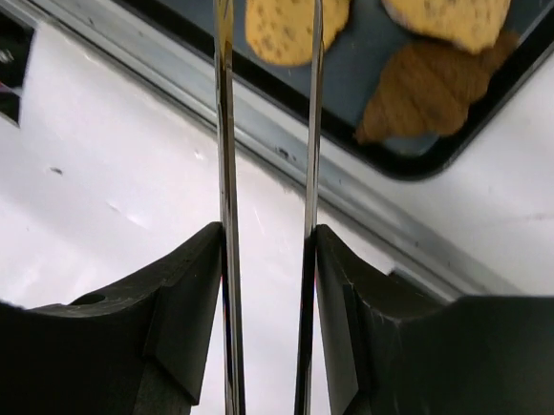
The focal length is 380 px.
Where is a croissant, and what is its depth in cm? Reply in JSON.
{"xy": [422, 94], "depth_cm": 24.7}
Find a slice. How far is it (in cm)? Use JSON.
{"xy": [279, 5], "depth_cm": 26.8}
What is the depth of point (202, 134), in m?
0.354
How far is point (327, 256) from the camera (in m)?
0.109
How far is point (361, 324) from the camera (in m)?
0.061
